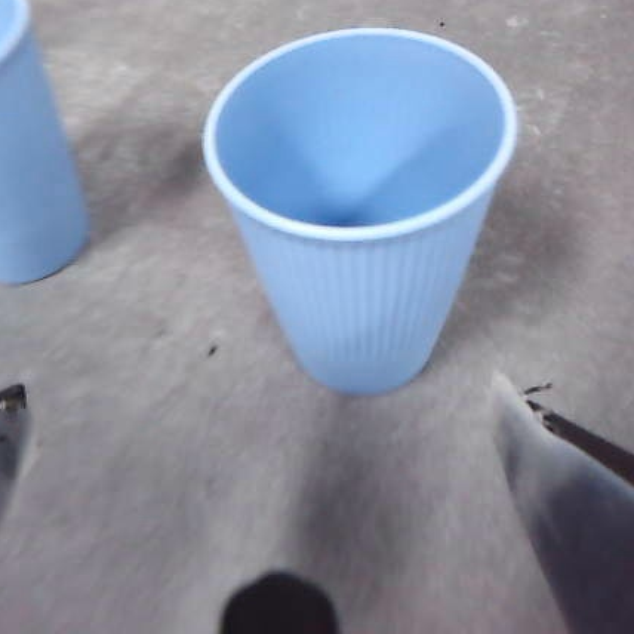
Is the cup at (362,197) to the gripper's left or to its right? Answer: right
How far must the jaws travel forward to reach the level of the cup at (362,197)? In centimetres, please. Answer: about 12.7 cm
